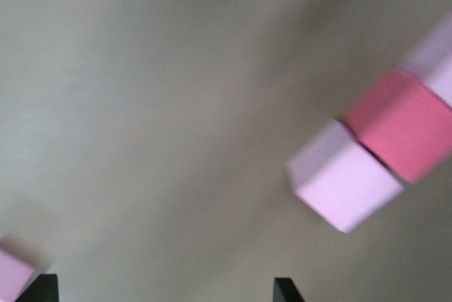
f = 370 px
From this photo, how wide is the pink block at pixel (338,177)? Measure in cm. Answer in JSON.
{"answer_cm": 8.2}

